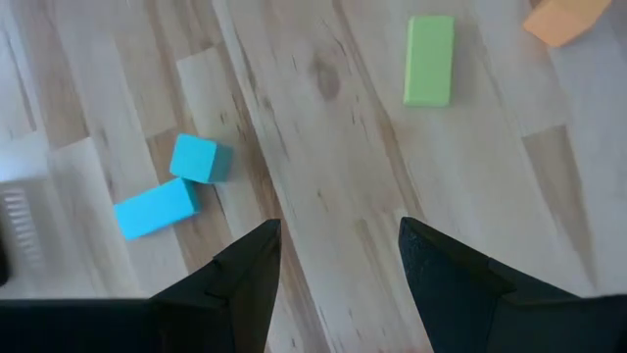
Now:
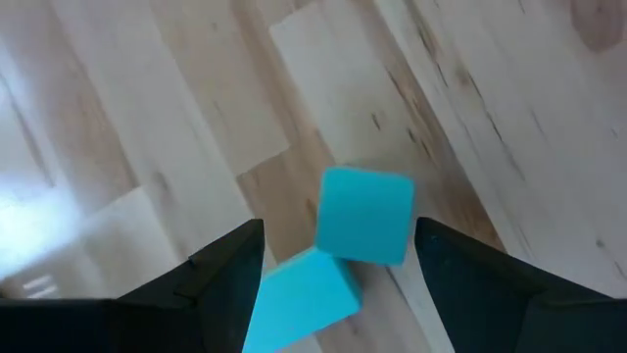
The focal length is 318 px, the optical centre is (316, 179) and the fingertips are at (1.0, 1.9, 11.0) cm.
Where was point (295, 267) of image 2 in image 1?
[165, 186]
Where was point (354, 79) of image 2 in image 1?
[214, 95]
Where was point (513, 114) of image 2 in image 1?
[287, 124]
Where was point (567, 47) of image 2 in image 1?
[314, 96]
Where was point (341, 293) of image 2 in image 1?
[185, 200]
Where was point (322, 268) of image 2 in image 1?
[178, 186]
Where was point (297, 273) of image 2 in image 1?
[165, 188]
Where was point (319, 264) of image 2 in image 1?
[177, 184]
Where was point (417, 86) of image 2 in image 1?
[244, 104]
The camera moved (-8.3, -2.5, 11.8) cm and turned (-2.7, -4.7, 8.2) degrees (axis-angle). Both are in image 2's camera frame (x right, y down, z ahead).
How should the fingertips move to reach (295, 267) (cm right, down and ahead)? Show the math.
Same point in image 1: (165, 186)
Lens distortion: small
With the camera's turn undone = (165, 186) rotated by (2.7, 4.7, -8.2) degrees = (197, 190)
Parallax in x = 197 - 295 = -98 px
Pixels from centre = 197 - 316 = -119 px
Depth = (focal length * move right - pixels from centre * move ahead) / parallax = (318 * (-8.3) - (-119) * 11.8) / (-98) = (-2639.4 - (-1404.2)) / (-98) = -1235.2 / (-98) = 12.6 cm
Right of the camera = (x - centre x) * depth / focal length = (295 - 316) * 12.6 / 318 = -0.8 cm
Down from the camera = (y - centre y) * depth / focal length = (267 - 179) * 12.6 / 318 = 3.5 cm
Offset = (right, down, depth) - fingertips = (-0.8, 3.5, 12.6) - (1.0, 1.9, 11.0) = (-1.8, 1.6, 1.6) cm
If I closed now, would that point be between the fingertips? no
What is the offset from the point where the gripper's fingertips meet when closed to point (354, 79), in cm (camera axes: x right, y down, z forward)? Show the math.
Same point in image 1: (214, 95)
Lens distortion: small
With the camera's turn undone = (214, 95) rotated by (2.7, 4.7, -8.2) degrees = (229, 95)
Parallax in x = 229 - 354 = -125 px
Pixels from centre = 229 - 316 = -87 px
Depth = (focal length * move right - pixels from centre * move ahead) / parallax = (318 * (-8.3) - (-87) * 11.8) / (-125) = (-2639.4 - (-1026.6)) / (-125) = -1612.8 / (-125) = 12.9 cm
Right of the camera = (x - centre x) * depth / focal length = (354 - 316) * 12.9 / 318 = 1.5 cm
Down from the camera = (y - centre y) * depth / focal length = (79 - 179) * 12.9 / 318 = -4.1 cm
Offset = (right, down, depth) - fingertips = (1.5, -4.1, 12.9) - (1.0, 1.9, 11.0) = (0.5, -6.0, 1.9) cm
If I closed now, would that point be between the fingertips? no
